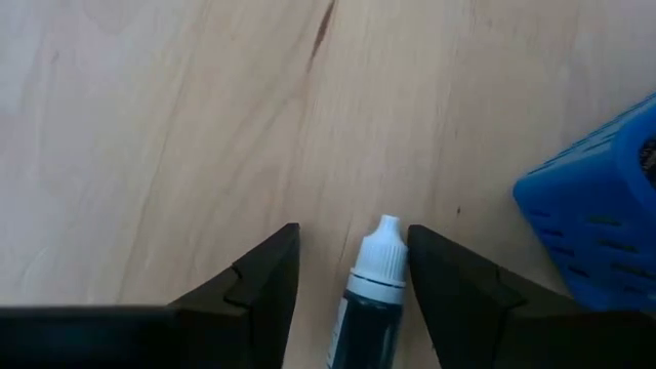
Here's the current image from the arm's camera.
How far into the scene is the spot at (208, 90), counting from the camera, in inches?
The camera is 4.5 inches from the spot at (208, 90).
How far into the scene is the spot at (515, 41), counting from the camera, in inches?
The camera is 5.1 inches from the spot at (515, 41).
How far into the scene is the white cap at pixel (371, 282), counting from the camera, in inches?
The camera is 3.9 inches from the white cap at pixel (371, 282).
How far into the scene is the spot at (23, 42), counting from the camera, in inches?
The camera is 4.3 inches from the spot at (23, 42).
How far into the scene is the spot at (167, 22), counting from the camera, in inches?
The camera is 4.5 inches from the spot at (167, 22).
